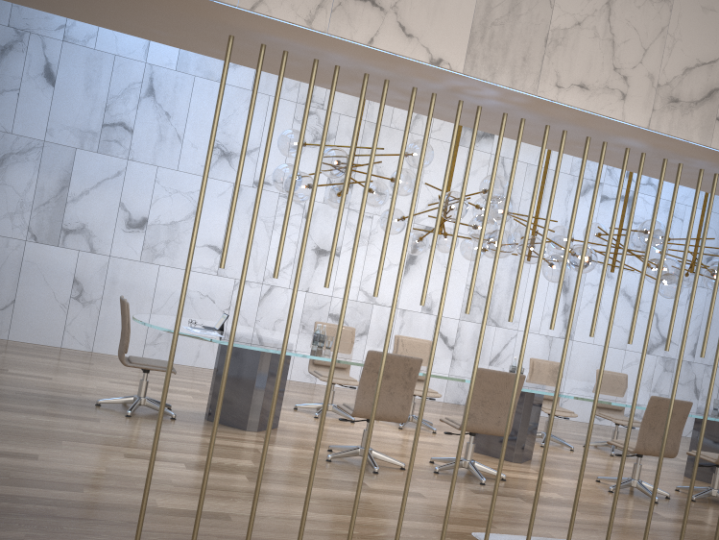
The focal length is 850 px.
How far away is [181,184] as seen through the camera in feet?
36.9

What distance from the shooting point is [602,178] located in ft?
43.3

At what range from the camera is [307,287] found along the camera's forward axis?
466 inches

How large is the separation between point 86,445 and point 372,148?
3.53 meters

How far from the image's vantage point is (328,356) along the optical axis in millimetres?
7367

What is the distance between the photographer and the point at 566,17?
3.88m

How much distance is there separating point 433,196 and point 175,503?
791 centimetres

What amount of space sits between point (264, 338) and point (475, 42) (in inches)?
187

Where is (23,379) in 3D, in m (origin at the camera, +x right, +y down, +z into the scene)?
(-3.23, 1.05, 8.29)

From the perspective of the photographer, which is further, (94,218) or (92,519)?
(94,218)

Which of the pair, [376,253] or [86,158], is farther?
[376,253]

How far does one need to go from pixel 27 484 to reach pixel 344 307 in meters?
2.42

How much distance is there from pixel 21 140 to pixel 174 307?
275cm

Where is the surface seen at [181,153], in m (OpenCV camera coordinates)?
(-2.30, -1.51, 11.23)

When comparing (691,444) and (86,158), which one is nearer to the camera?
(691,444)

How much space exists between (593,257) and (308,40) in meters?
5.45

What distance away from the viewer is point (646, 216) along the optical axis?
13.5m

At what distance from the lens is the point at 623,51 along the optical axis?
3985 millimetres

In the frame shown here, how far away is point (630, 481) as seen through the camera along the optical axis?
8120 mm

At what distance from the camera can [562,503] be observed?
279 inches

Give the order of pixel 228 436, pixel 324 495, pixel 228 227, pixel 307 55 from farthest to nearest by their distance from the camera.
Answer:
pixel 228 436 > pixel 324 495 > pixel 307 55 > pixel 228 227

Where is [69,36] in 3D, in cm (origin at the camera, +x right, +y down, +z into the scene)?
(-357, -288, 1076)

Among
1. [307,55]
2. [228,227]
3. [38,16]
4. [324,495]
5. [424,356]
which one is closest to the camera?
[228,227]
